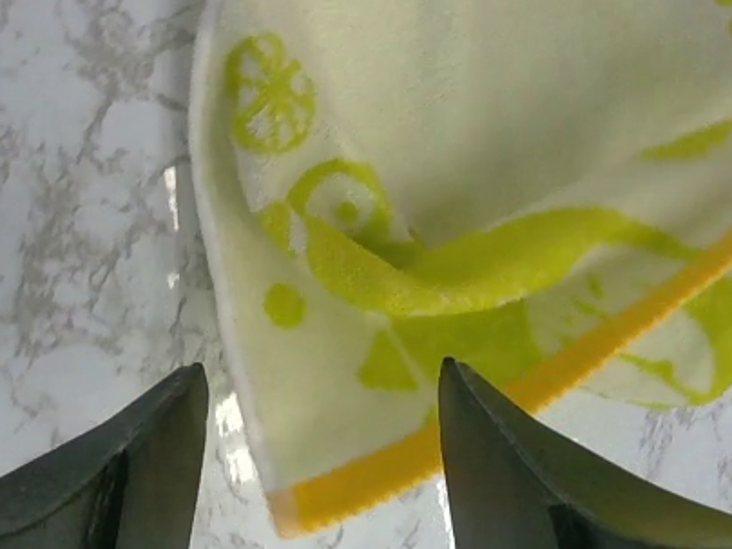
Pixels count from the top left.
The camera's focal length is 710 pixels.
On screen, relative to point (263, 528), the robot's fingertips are higher.
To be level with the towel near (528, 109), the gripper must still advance 133 millimeters.
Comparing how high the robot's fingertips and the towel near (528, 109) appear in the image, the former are lower.
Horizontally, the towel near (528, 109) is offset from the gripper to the right.
